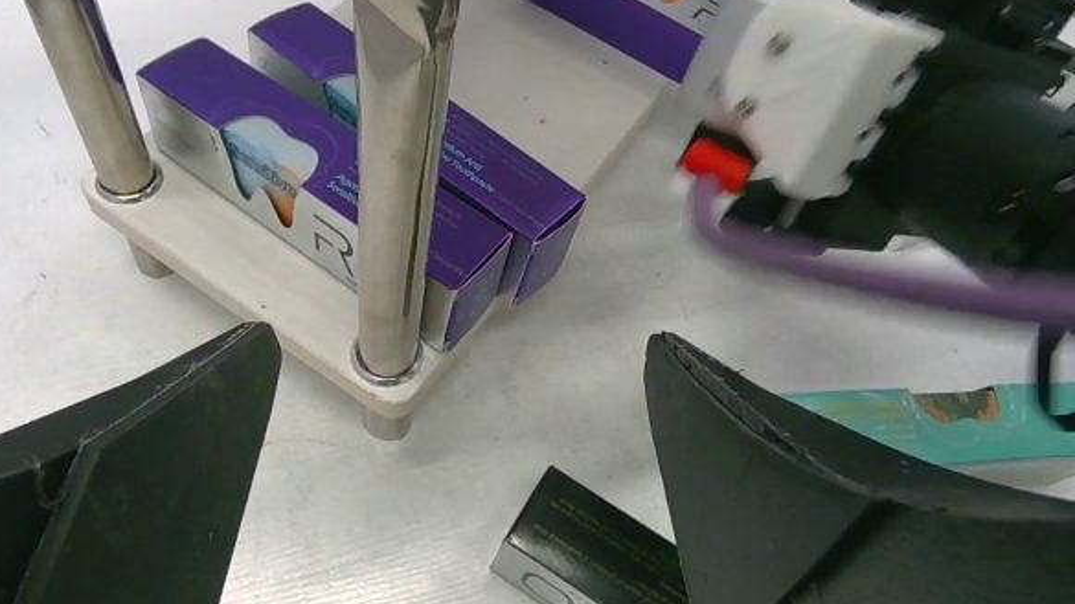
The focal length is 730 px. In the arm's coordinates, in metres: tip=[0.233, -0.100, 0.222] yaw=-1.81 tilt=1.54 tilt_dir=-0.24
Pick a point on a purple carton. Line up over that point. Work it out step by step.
Purple carton: at (236, 127)
Where the gripper would land: (409, 593)
Gap right in the image ≈ -0.093 m
Gap up in the image ≈ 0.159 m
Image right, in the arm's axes = (cos(yaw), sin(yaw)) = (cos(-1.81), sin(-1.81)) = (-0.237, -0.972)
Image up, in the arm's axes = (-sin(yaw), cos(yaw)) = (0.972, -0.237)
Move = gap right · image right + gap up · image up = -0.093 · (-0.237, -0.972) + 0.159 · (0.972, -0.237) = (0.177, 0.053) m
New position = tip + move = (0.233, -0.100) + (0.177, 0.053) = (0.410, -0.047) m
Distance to move = √(0.177² + 0.053²) = 0.185 m
Lined up before moving (within 0.02 m)? 0.185 ≥ 0.02, so no
